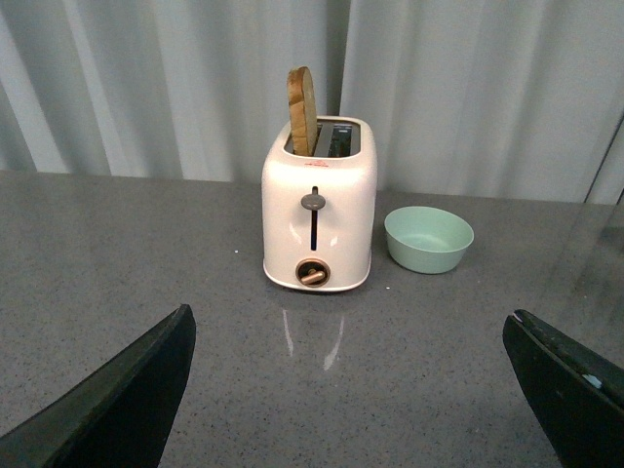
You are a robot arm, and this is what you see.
To fit around the green bowl, the fingers should spread 11.3 cm.
The width across the toaster works out to 12.1 cm.
The camera's distance to the toaster comes out to 38.8 cm.
